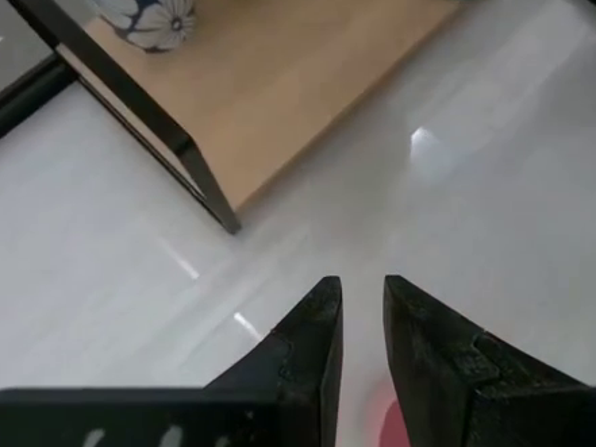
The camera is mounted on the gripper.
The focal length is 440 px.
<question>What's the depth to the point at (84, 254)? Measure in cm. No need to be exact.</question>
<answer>Depth: 36 cm.</answer>
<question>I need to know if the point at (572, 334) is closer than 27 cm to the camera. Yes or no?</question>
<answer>no</answer>
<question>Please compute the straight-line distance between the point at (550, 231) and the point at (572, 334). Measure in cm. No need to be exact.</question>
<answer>Roughly 9 cm.</answer>
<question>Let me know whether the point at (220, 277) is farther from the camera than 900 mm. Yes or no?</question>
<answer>no</answer>
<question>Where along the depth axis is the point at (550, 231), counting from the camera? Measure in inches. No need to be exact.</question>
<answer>Around 15 in.</answer>
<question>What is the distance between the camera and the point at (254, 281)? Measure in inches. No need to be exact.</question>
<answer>Close to 14 in.</answer>
